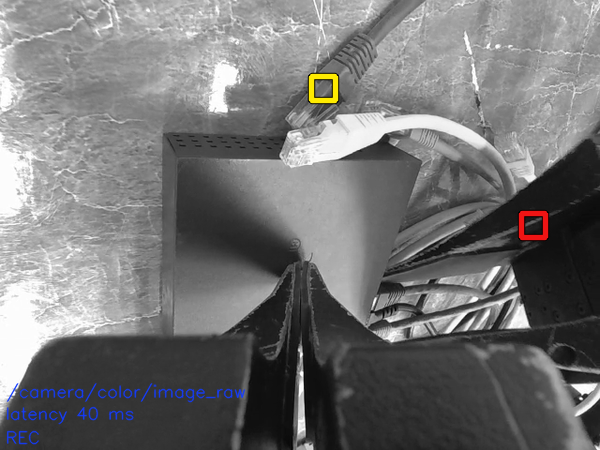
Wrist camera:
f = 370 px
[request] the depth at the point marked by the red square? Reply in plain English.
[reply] The camera is 16.2 cm from the point marked by the red square.
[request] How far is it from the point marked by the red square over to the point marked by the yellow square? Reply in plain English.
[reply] They're about 11.1 cm apart.
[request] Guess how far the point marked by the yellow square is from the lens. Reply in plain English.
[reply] About 13.6 cm from the camera.
